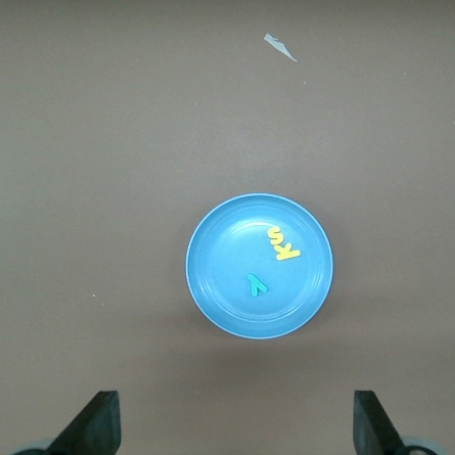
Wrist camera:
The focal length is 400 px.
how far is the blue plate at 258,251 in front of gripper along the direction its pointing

38.2 centimeters.

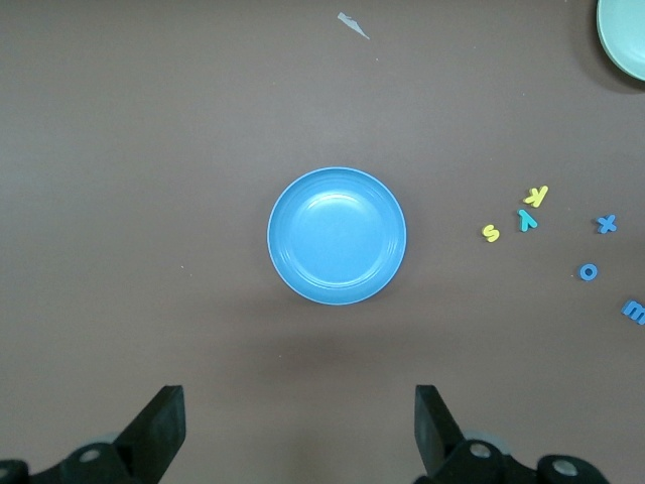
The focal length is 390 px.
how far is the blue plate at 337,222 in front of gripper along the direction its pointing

40.8 centimeters.

